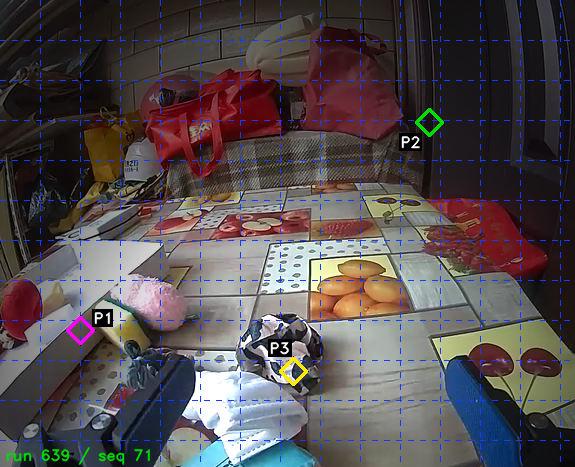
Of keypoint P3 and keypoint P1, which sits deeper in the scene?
keypoint P1
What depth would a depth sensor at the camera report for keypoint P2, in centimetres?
72.2
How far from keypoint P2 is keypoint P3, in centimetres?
77.5
